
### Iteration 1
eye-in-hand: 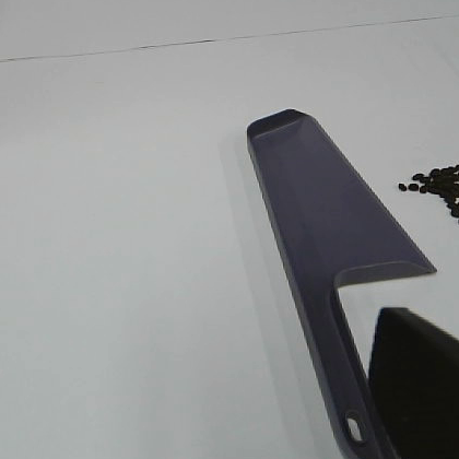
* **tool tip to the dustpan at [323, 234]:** 37.7cm.

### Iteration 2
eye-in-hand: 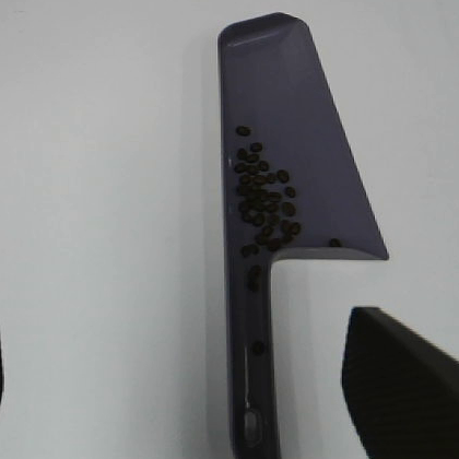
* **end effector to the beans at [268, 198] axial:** 29.4cm.
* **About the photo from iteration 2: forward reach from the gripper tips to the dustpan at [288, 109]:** 35.5cm.
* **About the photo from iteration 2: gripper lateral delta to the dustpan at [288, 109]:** Right: 10.5cm.
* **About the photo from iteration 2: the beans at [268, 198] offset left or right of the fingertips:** Right: 8.0cm.
